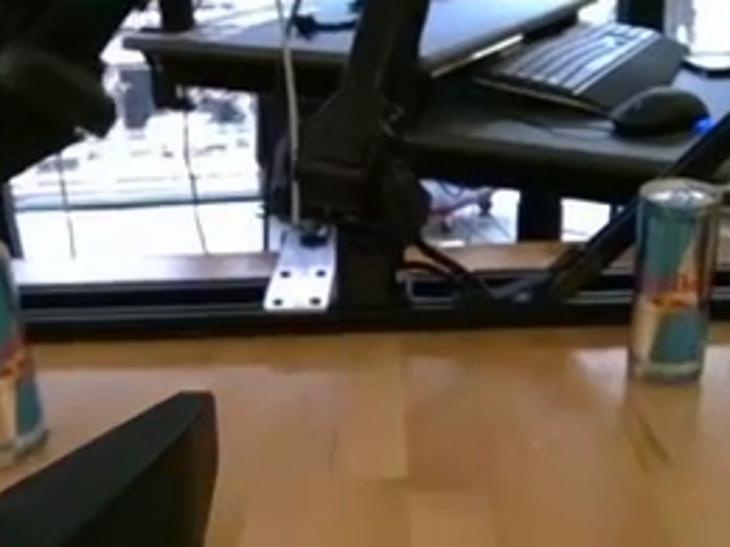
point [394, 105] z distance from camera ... 66.9 centimetres
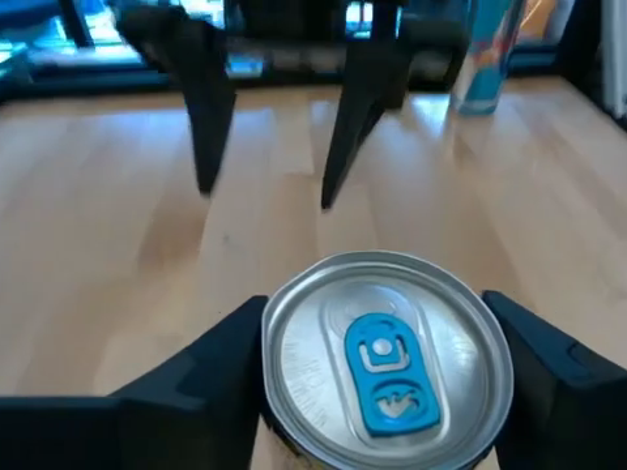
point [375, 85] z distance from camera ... 20.2 centimetres
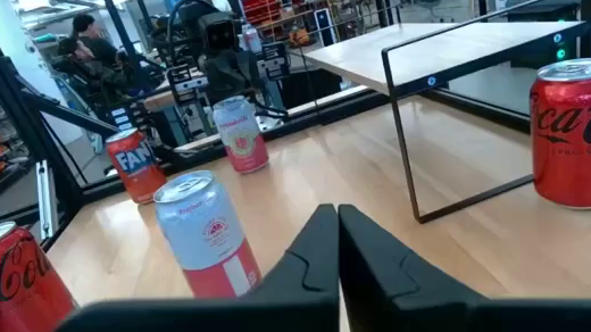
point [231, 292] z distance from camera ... 32.4 centimetres
